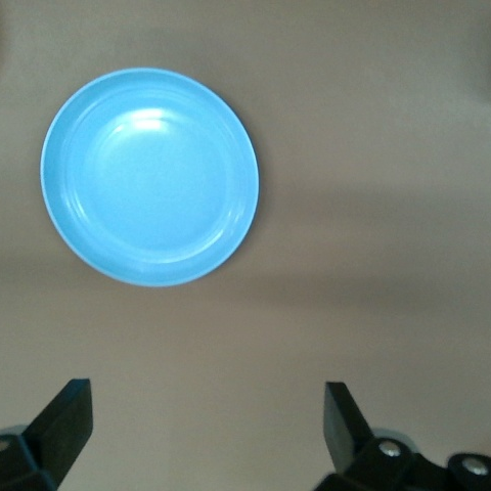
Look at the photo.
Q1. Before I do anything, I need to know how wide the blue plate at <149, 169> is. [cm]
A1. 19.9 centimeters

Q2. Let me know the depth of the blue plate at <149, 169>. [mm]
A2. 374 millimeters

